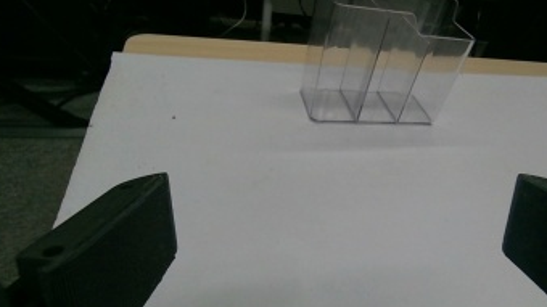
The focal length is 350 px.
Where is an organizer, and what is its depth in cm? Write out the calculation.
Location: (388, 44)
Opposite edges: (307, 54), (463, 60)
Apparent size = √((463 − 307)² + (60 − 54)²) = 156 px
Actual size ≈ 13.2 cm
Depth = focal length × actual size / apparent size = 350 × 13.2 / 156 = 29.6 cm
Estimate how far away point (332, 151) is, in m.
0.285
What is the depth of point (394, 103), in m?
0.313
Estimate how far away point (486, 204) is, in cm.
26.9
